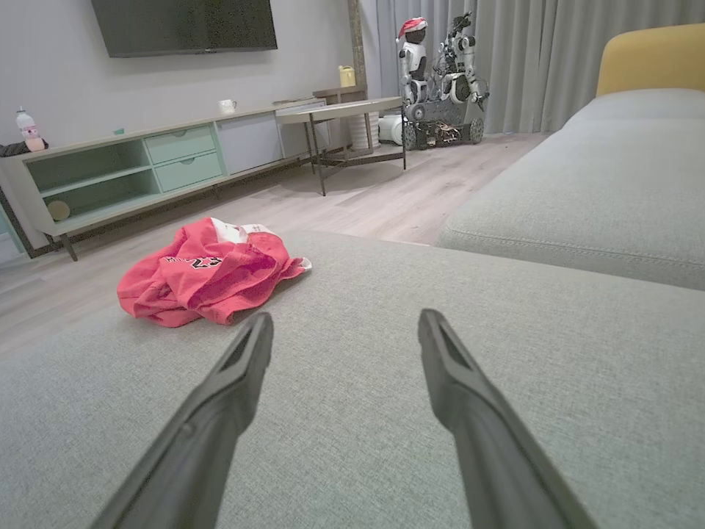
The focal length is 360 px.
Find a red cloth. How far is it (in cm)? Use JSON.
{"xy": [214, 274], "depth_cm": 33.9}
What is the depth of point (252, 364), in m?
0.09
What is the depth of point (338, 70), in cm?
315.4
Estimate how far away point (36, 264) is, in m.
1.82
